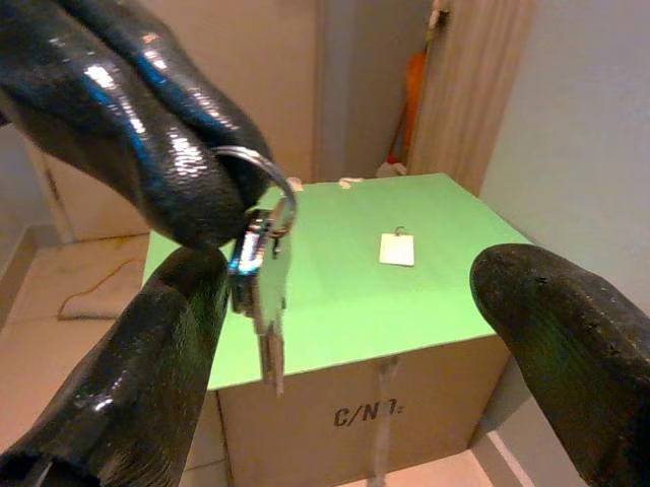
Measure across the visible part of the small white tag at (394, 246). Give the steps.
Physical size: about 5.4 cm
Endpoints: (380, 246), (413, 246)
Size in the image = 413 - 380 = 33 px
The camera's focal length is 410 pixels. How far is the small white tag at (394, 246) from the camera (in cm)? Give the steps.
Distance from the camera = focal length * physical size / size in the image = 410 * 5.4 / 33 = 67.1 cm
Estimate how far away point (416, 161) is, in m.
1.115
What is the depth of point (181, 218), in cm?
6.8
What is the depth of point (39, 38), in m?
0.064
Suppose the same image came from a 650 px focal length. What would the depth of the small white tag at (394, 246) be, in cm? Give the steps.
Distance from the camera = focal length * physical size / size in the image = 650 * 5.4 / 33 = 106.4 cm
